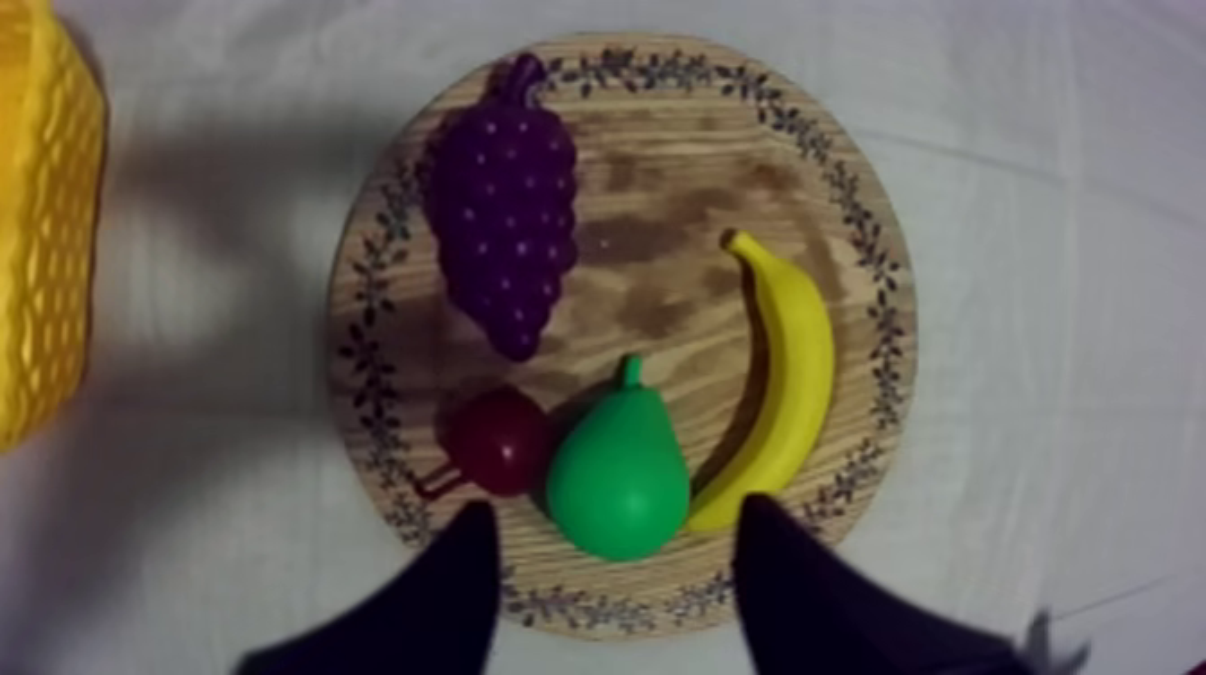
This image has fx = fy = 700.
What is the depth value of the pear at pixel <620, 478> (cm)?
31.0 cm.
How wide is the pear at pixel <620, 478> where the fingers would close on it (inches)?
2.6 in.
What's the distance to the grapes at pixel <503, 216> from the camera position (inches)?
11.7 in.
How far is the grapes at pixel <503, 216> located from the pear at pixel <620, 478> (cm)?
12.7 cm.
